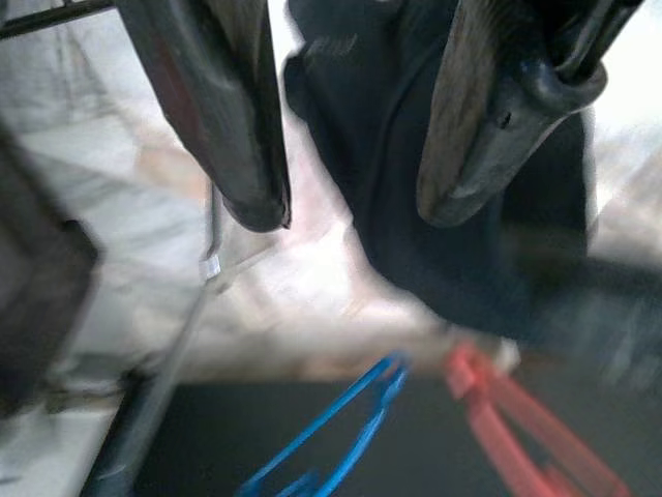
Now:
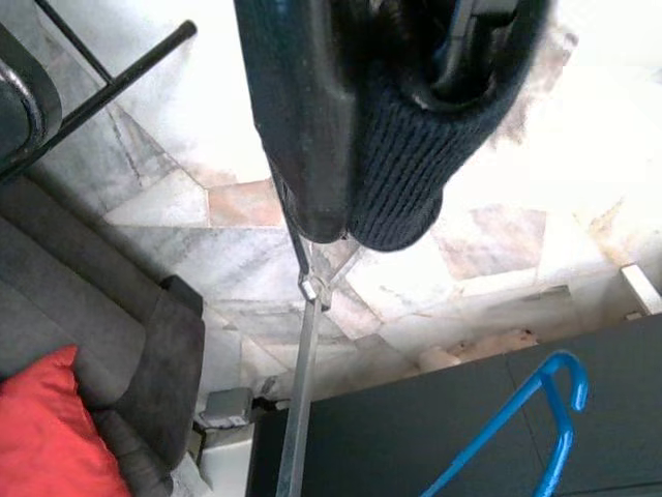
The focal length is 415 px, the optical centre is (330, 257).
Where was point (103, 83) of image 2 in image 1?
[61, 4]
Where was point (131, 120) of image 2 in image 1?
[80, 50]
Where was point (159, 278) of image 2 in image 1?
[63, 218]
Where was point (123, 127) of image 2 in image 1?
[68, 54]
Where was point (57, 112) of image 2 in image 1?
[2, 12]
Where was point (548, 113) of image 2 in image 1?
hidden
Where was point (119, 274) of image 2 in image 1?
[18, 201]
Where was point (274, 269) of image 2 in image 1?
[187, 243]
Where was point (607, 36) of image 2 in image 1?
hidden
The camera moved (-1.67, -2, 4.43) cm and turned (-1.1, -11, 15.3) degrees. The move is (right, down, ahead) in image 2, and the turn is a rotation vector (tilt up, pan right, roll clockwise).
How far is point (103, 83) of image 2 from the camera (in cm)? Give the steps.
Match in image 1: (61, 4)
Lens distortion: small
Corrected for the turn = (61, 4) rotated by (1.1, 11, -15.3) degrees = (110, 84)
Disparity in x = 110 − 103 = 7 px, too small to triangulate
Depth ≈ 76.7 cm
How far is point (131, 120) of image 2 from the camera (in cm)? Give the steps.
Match in image 1: (80, 50)
Lens distortion: small
Corrected for the turn = (80, 50) rotated by (1.1, 11, -15.3) degrees = (135, 118)
Disparity in x = 135 − 131 = 4 px, too small to triangulate
Depth ≈ 82.3 cm
